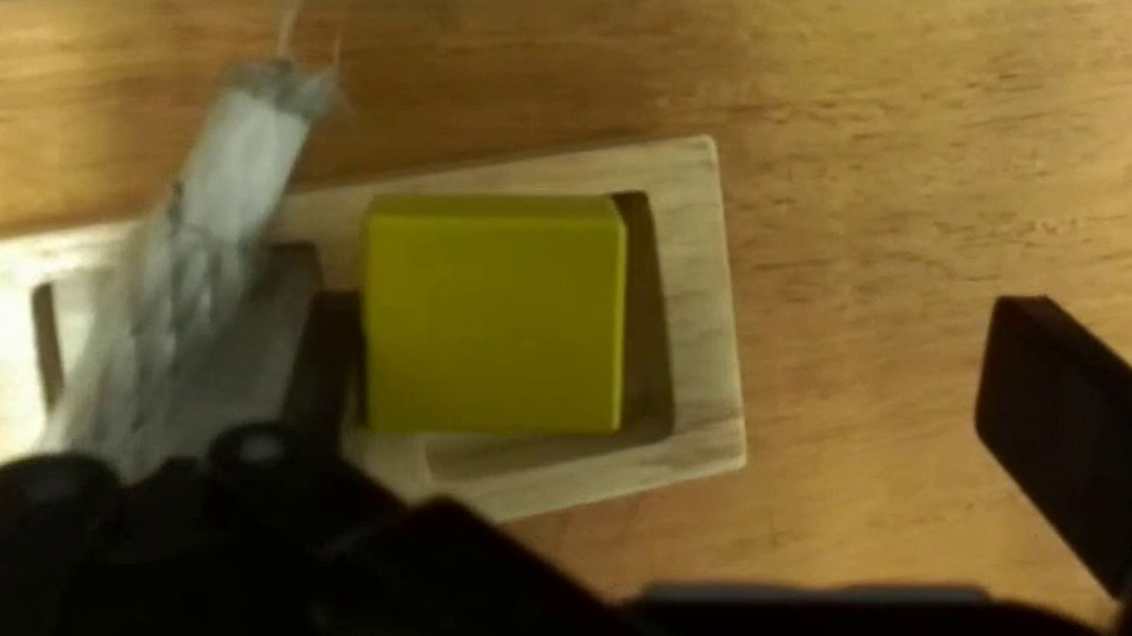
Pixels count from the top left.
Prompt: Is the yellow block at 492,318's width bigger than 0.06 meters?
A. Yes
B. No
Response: B

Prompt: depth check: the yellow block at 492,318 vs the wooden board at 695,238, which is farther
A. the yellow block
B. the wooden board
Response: B

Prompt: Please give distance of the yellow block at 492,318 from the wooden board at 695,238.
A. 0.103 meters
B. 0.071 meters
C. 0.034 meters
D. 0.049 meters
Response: D

